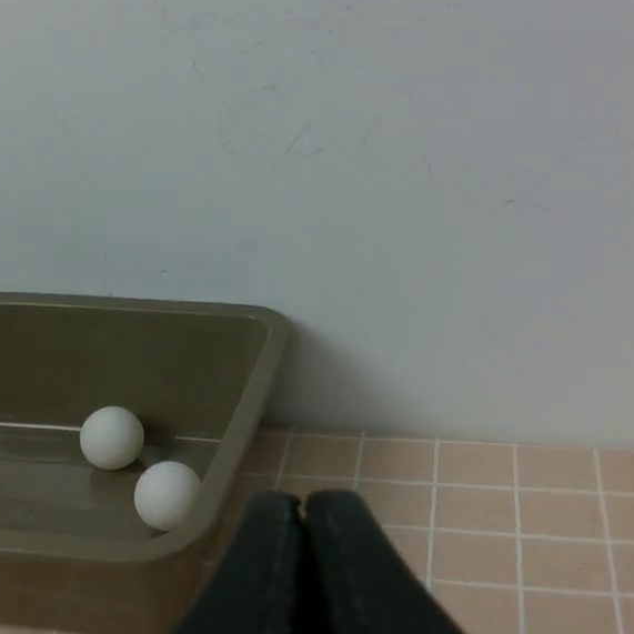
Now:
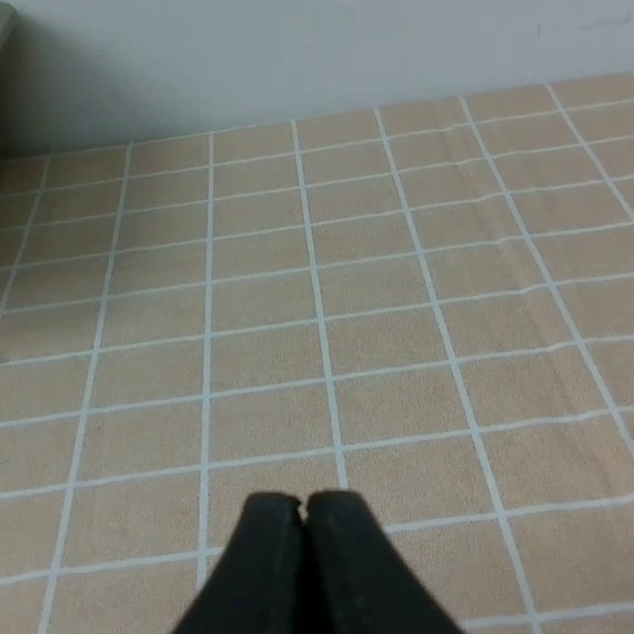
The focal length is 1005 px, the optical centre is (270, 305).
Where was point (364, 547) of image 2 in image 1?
on the gripper
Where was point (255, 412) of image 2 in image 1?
out of view
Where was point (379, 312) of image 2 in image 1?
out of view
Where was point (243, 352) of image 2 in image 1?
out of view
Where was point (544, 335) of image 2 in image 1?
out of view
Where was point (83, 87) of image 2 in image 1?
[330, 383]
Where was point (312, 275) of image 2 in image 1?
out of view
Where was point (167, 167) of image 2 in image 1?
[393, 473]
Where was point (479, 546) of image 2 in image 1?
out of view
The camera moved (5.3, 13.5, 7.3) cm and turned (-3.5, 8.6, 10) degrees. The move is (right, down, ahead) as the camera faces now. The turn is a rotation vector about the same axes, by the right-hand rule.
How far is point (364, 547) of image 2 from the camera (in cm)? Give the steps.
Match in image 1: it moves with the camera, so can't triangulate
Estimated depth ≈ 9.9 cm
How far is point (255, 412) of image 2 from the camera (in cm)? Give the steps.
Match in image 1: out of view, so can't triangulate
Estimated depth ≈ 37.0 cm
